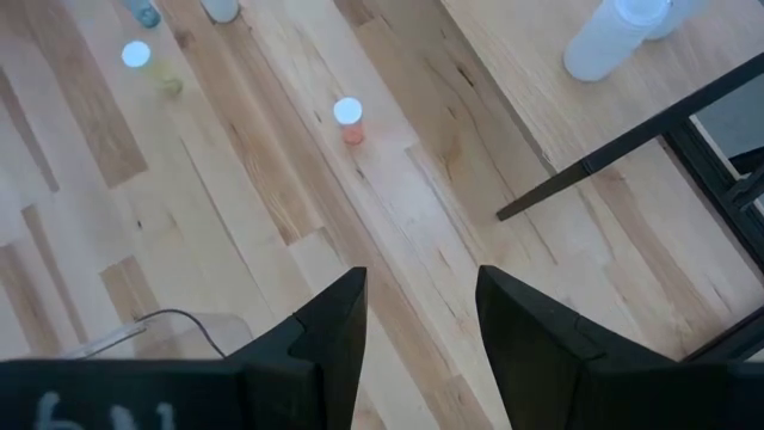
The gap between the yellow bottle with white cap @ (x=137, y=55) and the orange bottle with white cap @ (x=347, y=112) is 18cm.
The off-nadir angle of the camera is 10 deg.
